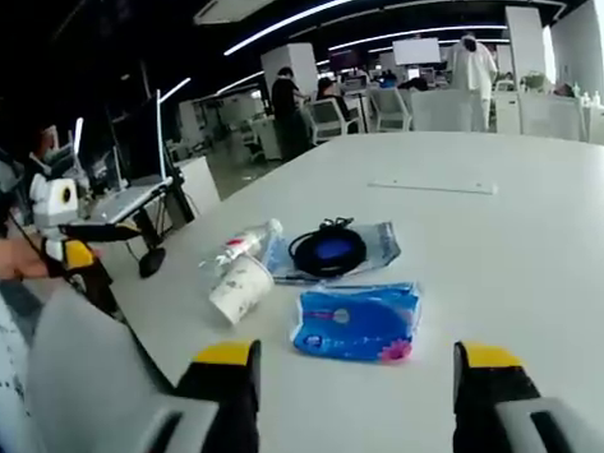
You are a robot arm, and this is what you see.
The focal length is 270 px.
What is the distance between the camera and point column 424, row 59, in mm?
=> 2583
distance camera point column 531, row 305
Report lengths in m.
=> 0.211
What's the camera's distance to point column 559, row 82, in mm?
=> 2755
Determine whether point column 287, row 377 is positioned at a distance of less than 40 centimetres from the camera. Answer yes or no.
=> Yes
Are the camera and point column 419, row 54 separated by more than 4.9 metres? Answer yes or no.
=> No
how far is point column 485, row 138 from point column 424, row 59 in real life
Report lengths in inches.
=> 103.7
